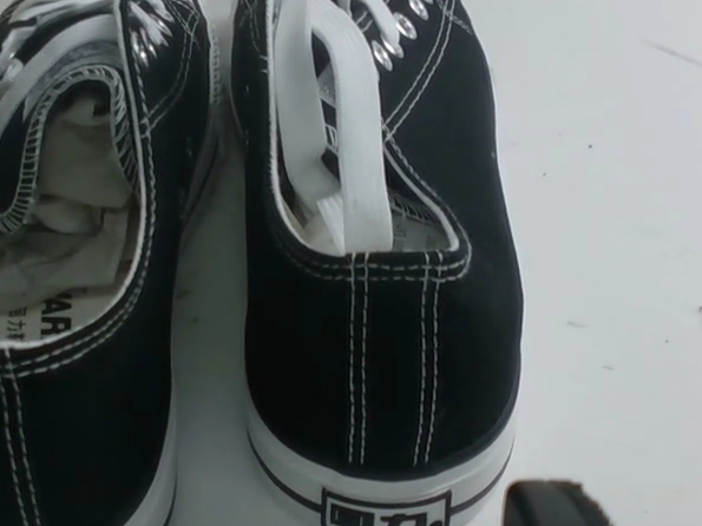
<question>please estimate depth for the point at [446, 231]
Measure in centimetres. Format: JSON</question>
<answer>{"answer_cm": 24.4}</answer>
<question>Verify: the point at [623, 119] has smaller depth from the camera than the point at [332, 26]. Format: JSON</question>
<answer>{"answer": false}</answer>
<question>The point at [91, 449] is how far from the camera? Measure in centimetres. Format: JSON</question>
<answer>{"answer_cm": 21.8}</answer>
